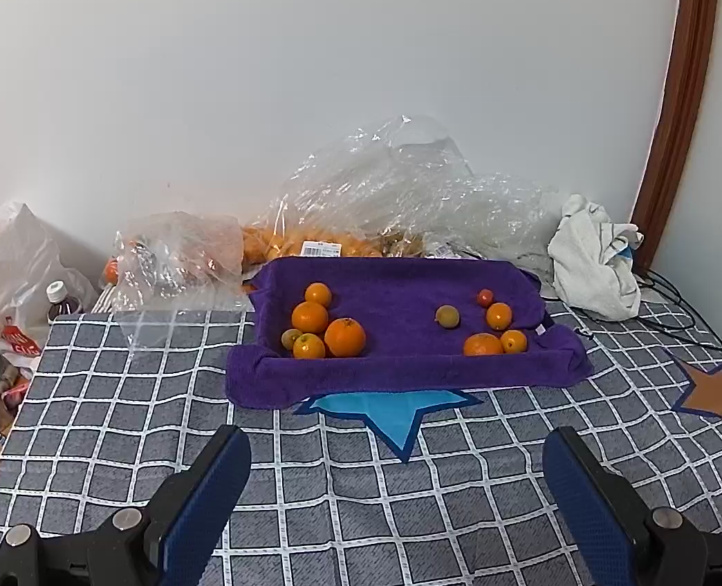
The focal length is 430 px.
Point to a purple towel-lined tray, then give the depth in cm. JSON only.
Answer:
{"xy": [404, 373], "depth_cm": 39.8}

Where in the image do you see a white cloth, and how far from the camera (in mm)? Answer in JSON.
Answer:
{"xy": [595, 262], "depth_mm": 524}

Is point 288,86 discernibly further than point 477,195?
No

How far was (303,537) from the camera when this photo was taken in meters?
0.267

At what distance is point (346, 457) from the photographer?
0.337m

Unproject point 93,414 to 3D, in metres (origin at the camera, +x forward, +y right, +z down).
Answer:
(0.345, -0.265, 0.113)

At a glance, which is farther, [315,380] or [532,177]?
[532,177]

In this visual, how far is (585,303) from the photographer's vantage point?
521 millimetres

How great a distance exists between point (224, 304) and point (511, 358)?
336 millimetres

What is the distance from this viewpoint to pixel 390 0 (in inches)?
19.77

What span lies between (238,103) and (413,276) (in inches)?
14.09

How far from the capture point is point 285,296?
511 millimetres

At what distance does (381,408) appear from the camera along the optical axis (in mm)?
390

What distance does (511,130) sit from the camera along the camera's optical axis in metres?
0.633

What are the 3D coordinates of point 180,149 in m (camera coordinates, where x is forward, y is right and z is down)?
(0.584, -0.277, -0.219)

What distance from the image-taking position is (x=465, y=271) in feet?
1.886

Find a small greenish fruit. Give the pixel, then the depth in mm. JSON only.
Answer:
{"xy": [288, 338], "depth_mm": 434}

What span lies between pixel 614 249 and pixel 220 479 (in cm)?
61.3

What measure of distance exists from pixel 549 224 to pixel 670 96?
1.222ft

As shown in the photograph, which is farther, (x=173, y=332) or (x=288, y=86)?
(x=288, y=86)
